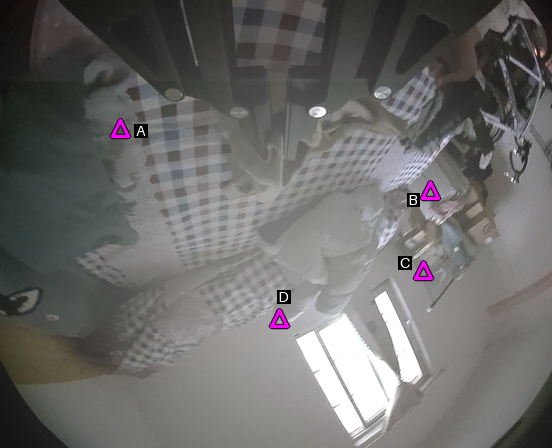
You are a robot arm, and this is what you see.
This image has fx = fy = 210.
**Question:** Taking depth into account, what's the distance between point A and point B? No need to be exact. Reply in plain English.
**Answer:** That's roughly 1.7 m.

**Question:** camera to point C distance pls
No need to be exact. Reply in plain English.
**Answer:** I'd estimate 1.6 m.

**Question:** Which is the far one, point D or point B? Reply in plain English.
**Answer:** Farther: point B

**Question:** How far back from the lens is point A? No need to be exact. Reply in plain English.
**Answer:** The camera is 0.2 m from point A.

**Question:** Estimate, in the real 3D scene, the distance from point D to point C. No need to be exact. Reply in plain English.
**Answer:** Best guess: 1.4 m.

